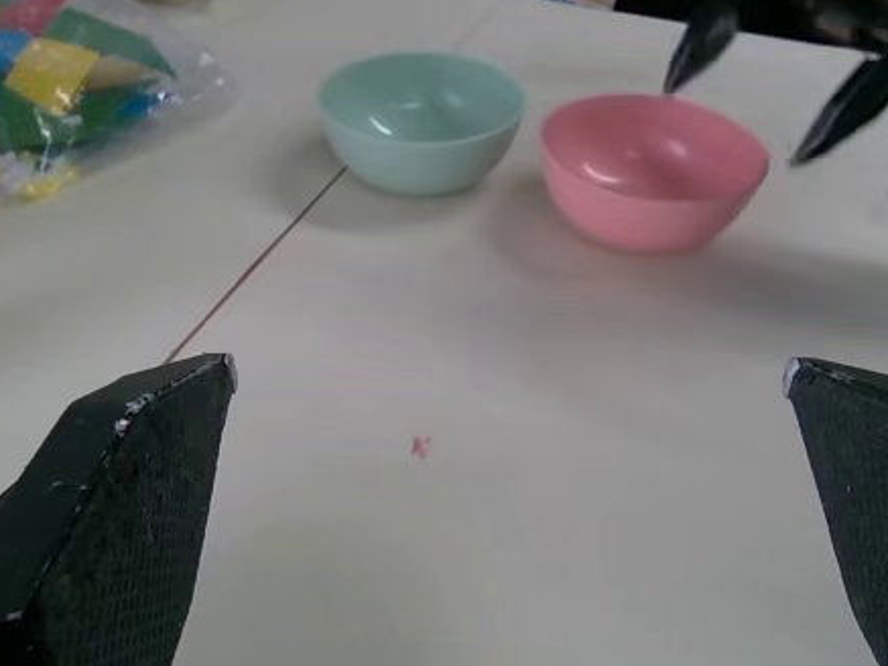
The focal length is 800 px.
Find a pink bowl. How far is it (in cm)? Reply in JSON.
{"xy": [651, 173], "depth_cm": 49.1}
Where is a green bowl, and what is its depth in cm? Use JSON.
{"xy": [417, 122], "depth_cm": 51.4}
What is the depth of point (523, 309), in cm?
39.9
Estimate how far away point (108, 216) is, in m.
0.449
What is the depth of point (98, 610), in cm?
6.5
